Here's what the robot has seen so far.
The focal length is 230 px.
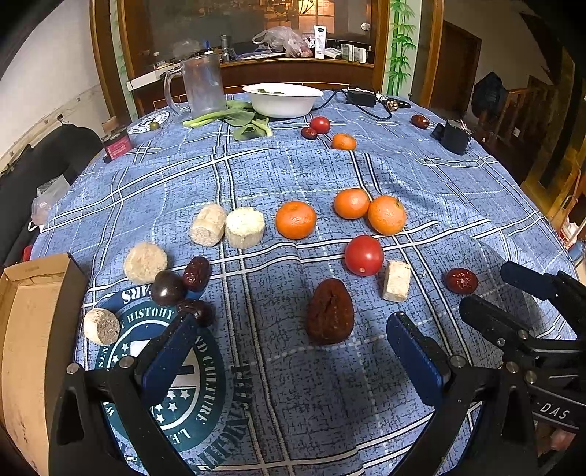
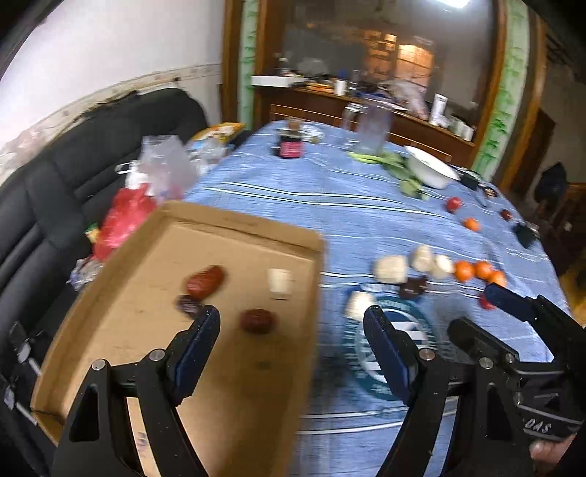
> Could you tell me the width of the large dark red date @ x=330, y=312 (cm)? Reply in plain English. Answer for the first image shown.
2.9 centimeters
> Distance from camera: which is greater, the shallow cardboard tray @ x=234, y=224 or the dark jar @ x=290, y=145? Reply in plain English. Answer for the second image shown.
The farther one is the dark jar.
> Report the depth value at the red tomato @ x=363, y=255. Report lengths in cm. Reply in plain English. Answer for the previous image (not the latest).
Looks like 15.4 centimeters.
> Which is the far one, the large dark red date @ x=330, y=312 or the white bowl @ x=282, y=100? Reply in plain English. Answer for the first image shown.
It would be the white bowl.
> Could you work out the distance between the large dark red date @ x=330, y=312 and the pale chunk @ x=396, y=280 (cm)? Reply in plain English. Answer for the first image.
Straight line: 5.1 centimeters.
